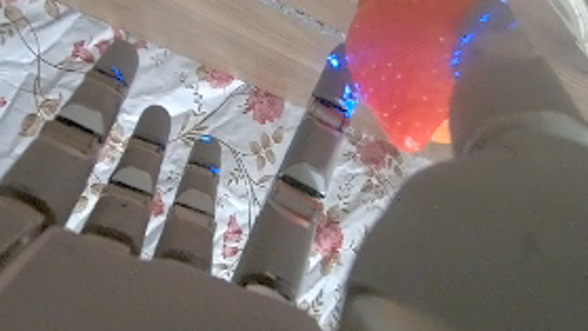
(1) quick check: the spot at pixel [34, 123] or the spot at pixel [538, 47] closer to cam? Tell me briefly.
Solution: Should be the spot at pixel [538, 47].
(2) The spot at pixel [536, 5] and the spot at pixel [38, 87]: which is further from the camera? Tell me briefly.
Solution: The spot at pixel [38, 87] is deeper.
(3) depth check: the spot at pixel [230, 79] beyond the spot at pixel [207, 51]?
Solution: yes
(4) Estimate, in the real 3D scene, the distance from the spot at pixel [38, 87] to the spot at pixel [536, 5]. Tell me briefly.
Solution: They're about 0.50 metres apart.
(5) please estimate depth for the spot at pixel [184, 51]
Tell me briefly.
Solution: Maybe 0.59 metres.
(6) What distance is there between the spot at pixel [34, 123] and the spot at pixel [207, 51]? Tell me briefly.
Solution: Estimated: 0.22 metres.
